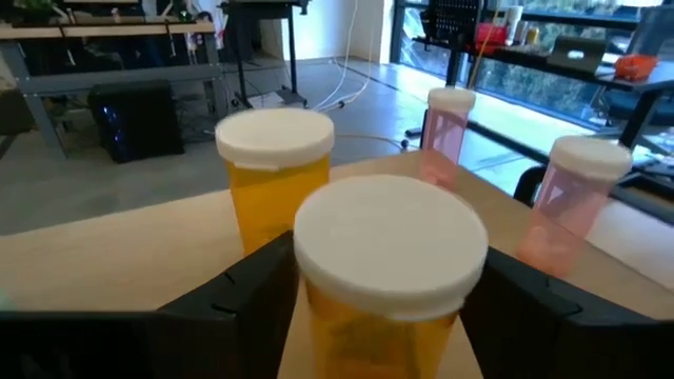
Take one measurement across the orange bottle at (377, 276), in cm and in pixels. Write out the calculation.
Real size ≈ 3.8 cm
Edges: (301, 276), (479, 276)
Size in the image = 479 - 301 = 178 px
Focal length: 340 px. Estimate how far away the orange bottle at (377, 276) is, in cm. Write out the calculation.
Depth = focal length · real size / size in the image = 340 · 3.8 / 178 = 7.3 cm
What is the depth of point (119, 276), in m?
0.16
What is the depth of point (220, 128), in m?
0.13
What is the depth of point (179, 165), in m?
2.00
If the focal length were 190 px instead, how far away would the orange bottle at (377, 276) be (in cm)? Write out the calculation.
Depth = focal length · real size / size in the image = 190 · 3.8 / 178 = 4.1 cm
